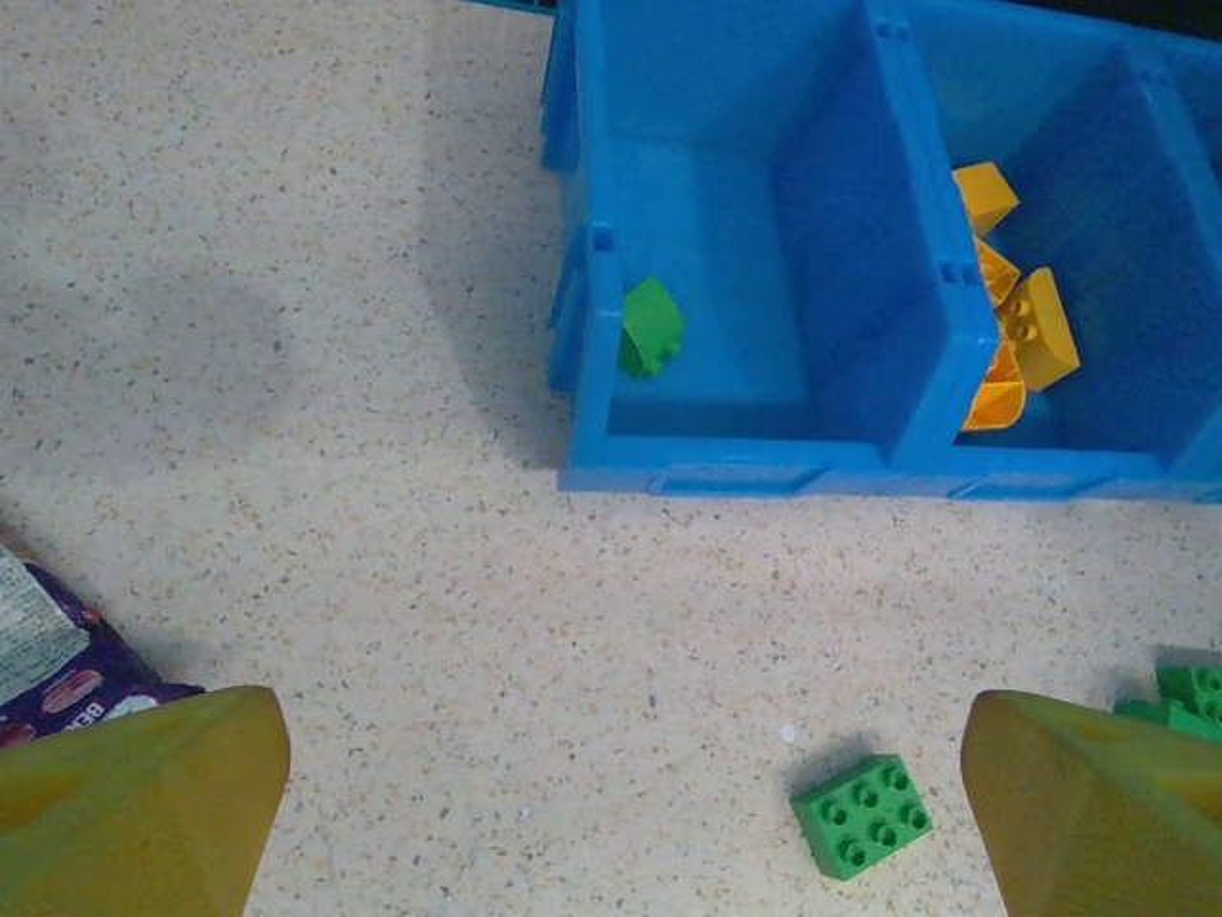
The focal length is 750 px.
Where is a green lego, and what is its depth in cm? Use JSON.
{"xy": [860, 816], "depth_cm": 30.4}
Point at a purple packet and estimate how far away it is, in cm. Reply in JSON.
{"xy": [69, 673], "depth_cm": 25.7}
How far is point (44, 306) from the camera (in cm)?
32.4
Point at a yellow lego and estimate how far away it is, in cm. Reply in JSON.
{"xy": [1033, 314], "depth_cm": 40.7}
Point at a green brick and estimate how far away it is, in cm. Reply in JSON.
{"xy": [1190, 686], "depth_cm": 36.3}
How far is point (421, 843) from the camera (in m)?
0.282
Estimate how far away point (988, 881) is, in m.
0.326
